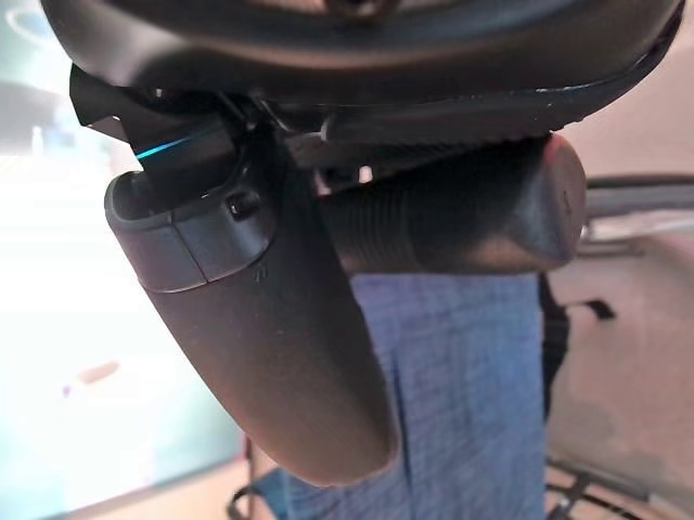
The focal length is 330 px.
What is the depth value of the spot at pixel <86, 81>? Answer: 1.9 in
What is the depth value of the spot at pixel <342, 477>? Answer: 3.2 in
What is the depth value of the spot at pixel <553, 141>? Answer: 2.7 in
